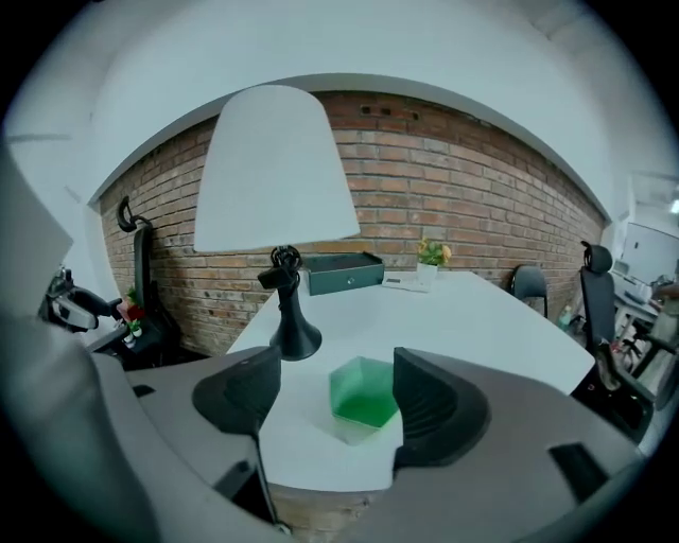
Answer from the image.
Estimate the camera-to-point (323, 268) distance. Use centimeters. 46.0
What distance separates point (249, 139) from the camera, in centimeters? 10.5
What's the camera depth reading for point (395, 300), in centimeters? 42.3
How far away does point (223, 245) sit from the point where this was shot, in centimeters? 11.2
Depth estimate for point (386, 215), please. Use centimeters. 58.3
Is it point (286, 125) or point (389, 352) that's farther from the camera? point (389, 352)
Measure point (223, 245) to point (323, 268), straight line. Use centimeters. 35.1
